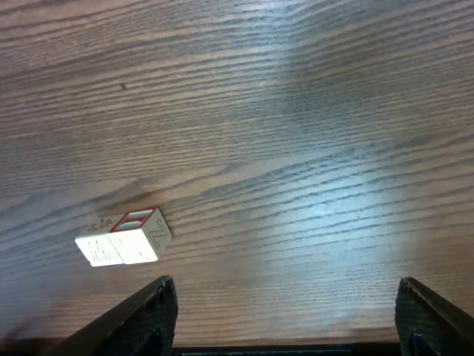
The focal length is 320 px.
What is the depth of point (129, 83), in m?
0.21
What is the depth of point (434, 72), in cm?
18.4
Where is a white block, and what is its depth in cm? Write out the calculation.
Pixel: (127, 238)
Opposite edges: (81, 249), (169, 230)
Span in pixels = sqrt((169 - 81)^2 + (249 - 230)^2) = 90 px
Physical span: about 6.7 cm
Depth = focal length * physical span / span in pixels = 320 * 6.7 / 90 = 23.8 cm
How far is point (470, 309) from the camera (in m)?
0.27
